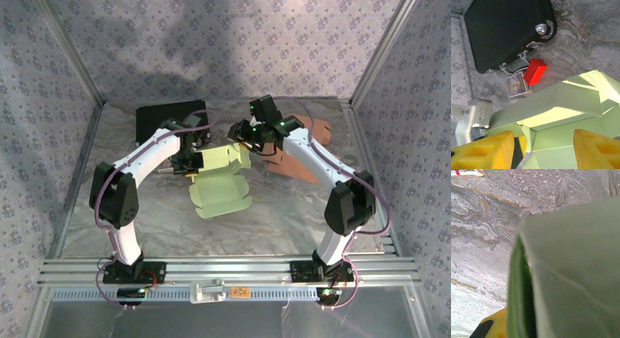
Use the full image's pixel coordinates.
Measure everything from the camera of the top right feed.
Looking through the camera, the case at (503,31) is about 32.3 centimeters away.
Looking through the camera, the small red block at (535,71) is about 32.2 centimeters away.
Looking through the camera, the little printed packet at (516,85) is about 39.3 centimeters away.
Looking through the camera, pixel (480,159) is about 6.0 centimeters away.
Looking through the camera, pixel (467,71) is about 67.5 centimeters away.
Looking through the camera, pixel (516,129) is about 23.8 centimeters away.
